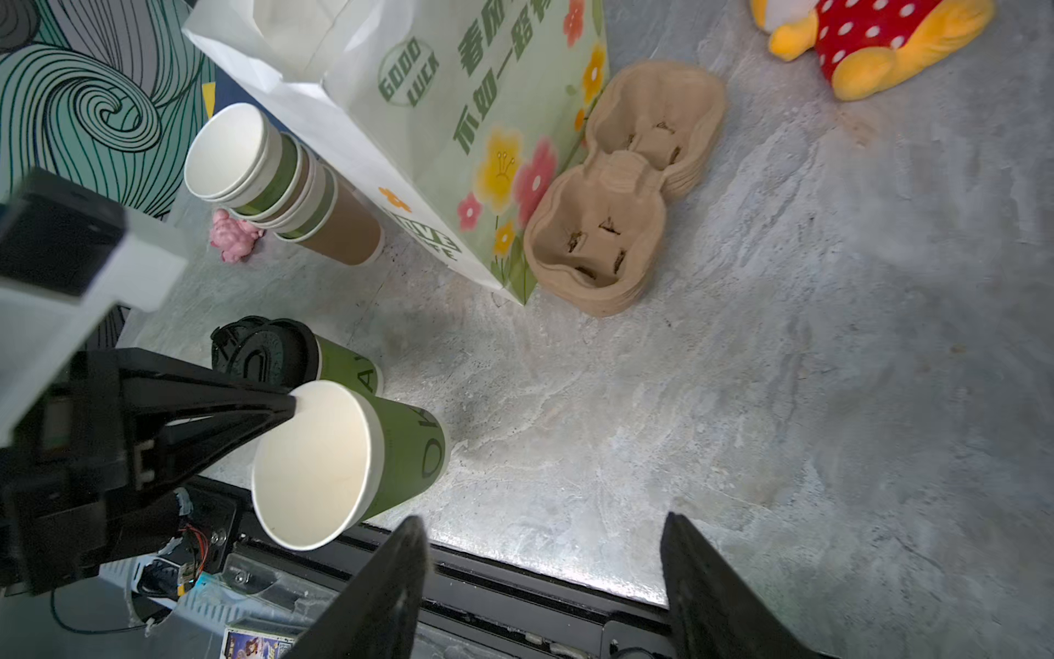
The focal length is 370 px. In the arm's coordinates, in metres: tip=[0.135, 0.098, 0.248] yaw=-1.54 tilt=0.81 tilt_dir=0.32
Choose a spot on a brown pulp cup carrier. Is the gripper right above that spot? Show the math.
Brown pulp cup carrier: at (598, 221)
Where the gripper would land: (620, 474)
Gap right in the image ≈ -0.002 m
Gap up in the image ≈ 0.207 m
Image right, in the arm's axes = (cos(yaw), sin(yaw)) = (cos(-1.54), sin(-1.54)) = (0.031, -1.000)
Image up, in the arm's axes = (-sin(yaw), cos(yaw)) = (1.000, 0.031)
Move = gap right × image right + gap up × image up = -0.002 × (0.031, -1.000) + 0.207 × (1.000, 0.031) = (0.207, 0.008) m
Goal = tip + move = (0.135, 0.098) + (0.207, 0.008) = (0.342, 0.106) m
Distance to move = √(0.207² + 0.008²) = 0.207 m
Lined up (within 0.02 m)? 0.207 ≥ 0.02, so no
